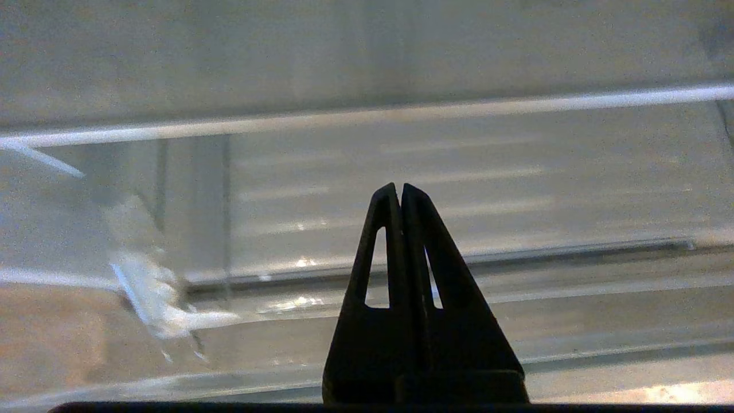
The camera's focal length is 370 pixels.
Estimate the distance from the camera to the point at (701, 289).
(A) 15.8 cm
(B) 28.4 cm
(C) 51.0 cm
(D) 8.8 cm
B
Using depth, how far is the point at (701, 289) from the point at (712, 319)?
(A) 2.4 cm
(B) 1.2 cm
A
How much distance separates the camera from the point at (698, 287)?
(A) 56.7 cm
(B) 40.2 cm
(C) 28.5 cm
(D) 80.0 cm
C
For this image, determine the depth of the point at (712, 319).
(A) 28.4 cm
(B) 76.5 cm
(C) 46.6 cm
A
